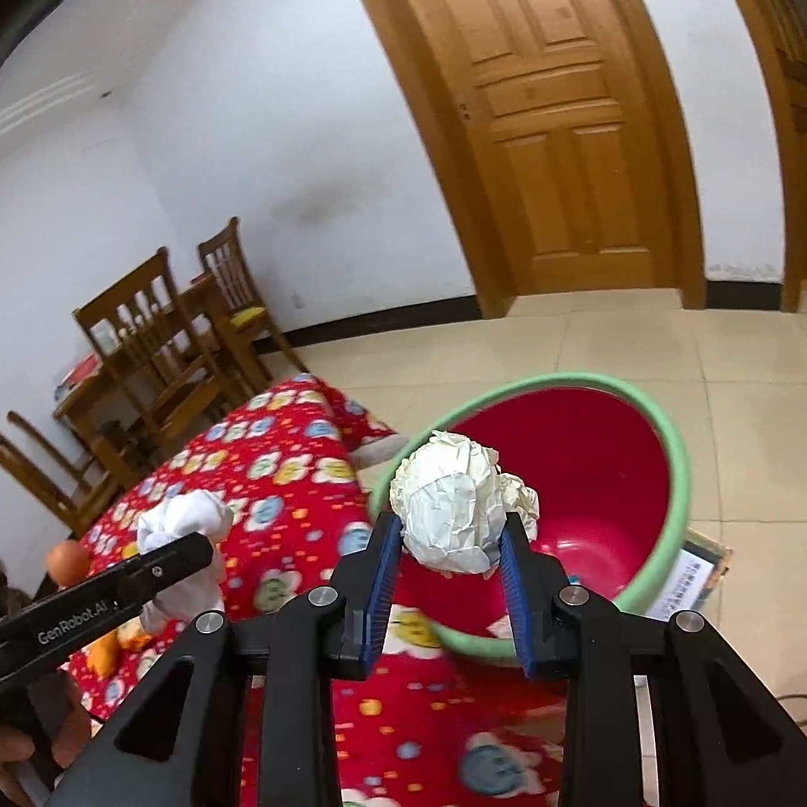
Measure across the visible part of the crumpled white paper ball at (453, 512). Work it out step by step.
Physical size: about 4.2 cm
Edges: (410, 554), (500, 469)
Size in the image = sqrt((500 - 410)^2 + (554 - 469)^2) = 124 px
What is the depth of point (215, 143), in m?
1.420
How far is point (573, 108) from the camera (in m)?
1.072
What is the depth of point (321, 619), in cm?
6.8
